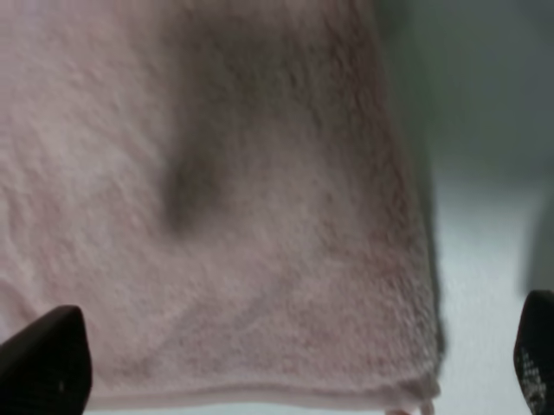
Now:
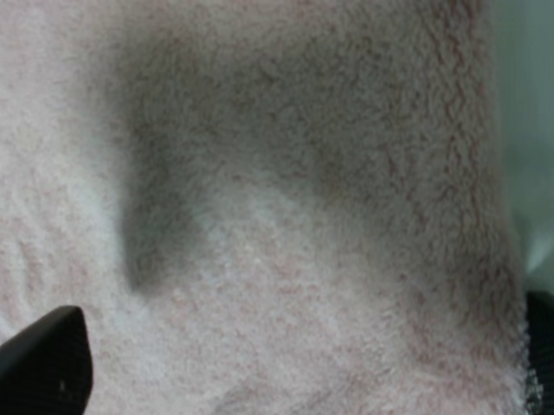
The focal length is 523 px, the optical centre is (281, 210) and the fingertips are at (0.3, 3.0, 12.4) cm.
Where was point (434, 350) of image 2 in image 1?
[341, 240]
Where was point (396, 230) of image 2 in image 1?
[304, 139]
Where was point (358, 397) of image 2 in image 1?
[286, 293]
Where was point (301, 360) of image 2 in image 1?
[241, 272]
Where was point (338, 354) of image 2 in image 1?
[269, 261]
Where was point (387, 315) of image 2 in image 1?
[304, 217]
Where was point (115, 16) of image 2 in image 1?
out of view
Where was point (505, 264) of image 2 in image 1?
[391, 158]
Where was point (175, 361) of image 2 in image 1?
[138, 286]
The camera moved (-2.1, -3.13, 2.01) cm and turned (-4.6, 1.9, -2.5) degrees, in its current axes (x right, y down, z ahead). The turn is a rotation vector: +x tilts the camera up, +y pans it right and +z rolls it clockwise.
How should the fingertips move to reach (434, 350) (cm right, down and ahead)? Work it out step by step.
Match in image 1: (341, 240)
Lens distortion: small
Without the rotation = (341, 240) rotated by (4.6, -1.9, 2.5) degrees = (323, 200)
Parallax in y = 200 - 350 = -150 px
Pixels from centre = 200 - 210 = -10 px
Depth = (focal length * move down - pixels from centre * move ahead) / parallax = (523 * (-3.13) - (-10) * 2.01) / (-150) = (-1636.99 - (-20.1)) / (-150) = -1616.89 / (-150) = 10.8 cm
Right of the camera = (x - centre x) * depth / focal length = (434 - 281) * 10.8 / 523 = 3.2 cm
Down from the camera = (y - centre y) * depth / focal length = (350 - 210) * 10.8 / 523 = 2.9 cm
From the fingertips = (right, down, depth) - fingertips = (3.2, 2.9, 10.8) - (0.3, 3.0, 12.4) = (2.9, -0.1, -1.6) cm
Between the fingers? maybe
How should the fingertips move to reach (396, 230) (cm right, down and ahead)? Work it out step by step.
Match in image 1: (304, 139)
Lens distortion: small
Without the rotation = (304, 139) rotated by (4.6, -1.9, 2.5) degrees = (291, 96)
Parallax in y = 96 - 230 = -134 px
Pixels from centre = 96 - 210 = -114 px
Depth = (focal length * move down - pixels from centre * move ahead) / parallax = (523 * (-3.13) - (-114) * 2.01) / (-134) = (-1636.99 - (-229.14)) / (-134) = -1407.85 / (-134) = 10.5 cm
Right of the camera = (x - centre x) * depth / focal length = (396 - 281) * 10.5 / 523 = 2.3 cm
Down from the camera = (y - centre y) * depth / focal length = (230 - 210) * 10.5 / 523 = 0.4 cm
From the fingertips = (right, down, depth) - fingertips = (2.3, 0.4, 10.5) - (0.3, 3.0, 12.4) = (2.0, -2.6, -1.9) cm
Between the fingers? no
